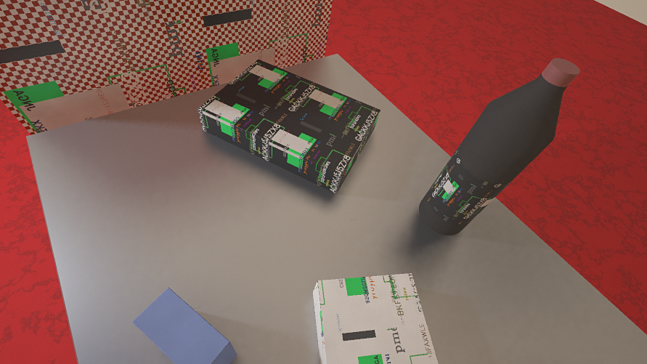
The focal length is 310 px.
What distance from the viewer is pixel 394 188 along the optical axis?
60.8 centimetres

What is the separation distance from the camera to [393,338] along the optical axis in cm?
39.6

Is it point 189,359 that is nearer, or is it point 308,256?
point 189,359

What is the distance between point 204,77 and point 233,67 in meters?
0.076

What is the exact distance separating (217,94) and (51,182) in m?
0.313

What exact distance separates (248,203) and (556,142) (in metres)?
2.036

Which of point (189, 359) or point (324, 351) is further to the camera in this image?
point (324, 351)

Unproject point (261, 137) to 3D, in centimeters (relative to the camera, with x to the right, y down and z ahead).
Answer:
(-11.1, -8.0, 56.3)

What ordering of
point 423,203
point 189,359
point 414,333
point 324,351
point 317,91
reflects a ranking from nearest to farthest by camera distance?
point 189,359 < point 324,351 < point 414,333 < point 423,203 < point 317,91

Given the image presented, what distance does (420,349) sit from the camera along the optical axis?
393 mm

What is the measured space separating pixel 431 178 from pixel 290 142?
0.965 feet

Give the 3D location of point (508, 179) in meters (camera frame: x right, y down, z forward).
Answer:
(0.255, -0.003, 0.432)

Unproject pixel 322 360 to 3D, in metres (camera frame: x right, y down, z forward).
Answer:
(-0.001, 0.224, 0.392)

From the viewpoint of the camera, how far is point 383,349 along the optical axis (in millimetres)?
386

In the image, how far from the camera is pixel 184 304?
1.158 ft

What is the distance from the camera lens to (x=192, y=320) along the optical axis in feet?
1.131

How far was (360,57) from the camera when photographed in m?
2.147

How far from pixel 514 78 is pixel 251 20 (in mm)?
2183

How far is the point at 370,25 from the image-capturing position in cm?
243.4

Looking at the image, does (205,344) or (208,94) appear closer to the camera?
(205,344)

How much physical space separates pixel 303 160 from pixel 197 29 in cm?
39.1

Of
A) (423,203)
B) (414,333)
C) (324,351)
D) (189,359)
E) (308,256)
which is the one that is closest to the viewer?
(189,359)

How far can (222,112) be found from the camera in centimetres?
58.8
